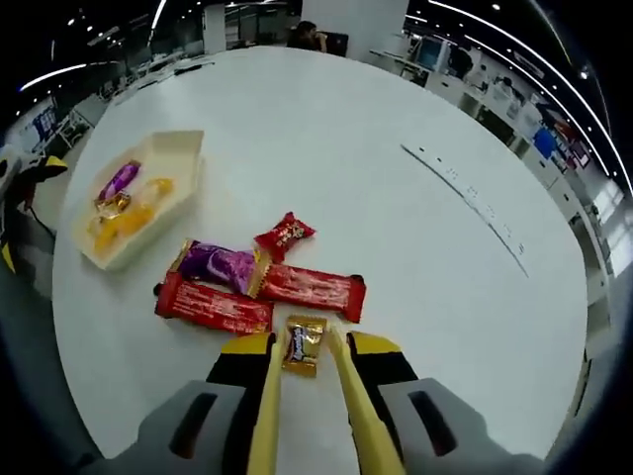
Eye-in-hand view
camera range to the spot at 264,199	200mm
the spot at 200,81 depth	453mm
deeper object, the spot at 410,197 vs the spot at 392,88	the spot at 392,88
